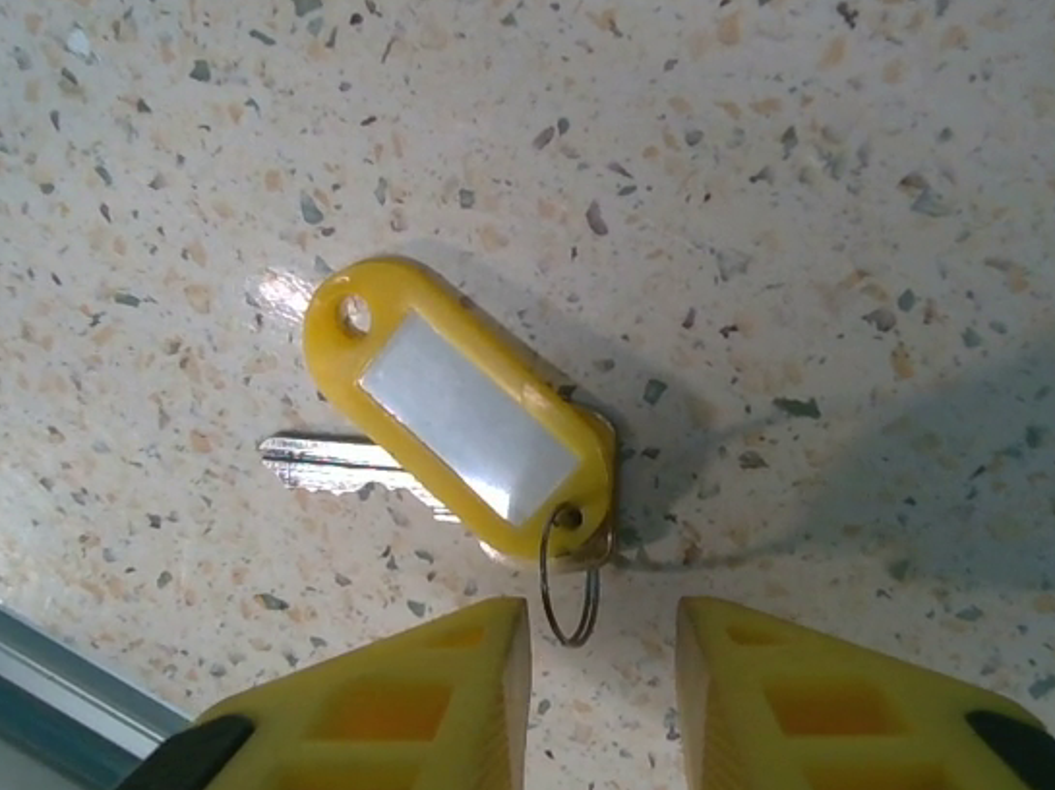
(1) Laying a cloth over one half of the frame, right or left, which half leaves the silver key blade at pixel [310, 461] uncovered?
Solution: Right.
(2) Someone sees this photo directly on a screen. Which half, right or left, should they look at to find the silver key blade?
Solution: Left.
